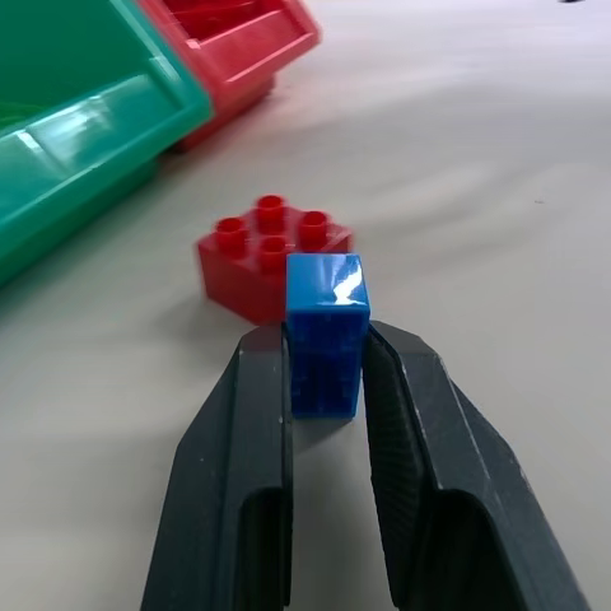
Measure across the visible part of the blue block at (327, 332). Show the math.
Real size ~ 3.7 cm
Edge pixels: (327, 253), (327, 418)
Size in pixels = 418 - 253 = 165 px
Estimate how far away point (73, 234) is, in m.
0.20
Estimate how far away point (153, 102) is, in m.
0.20
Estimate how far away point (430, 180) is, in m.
0.21
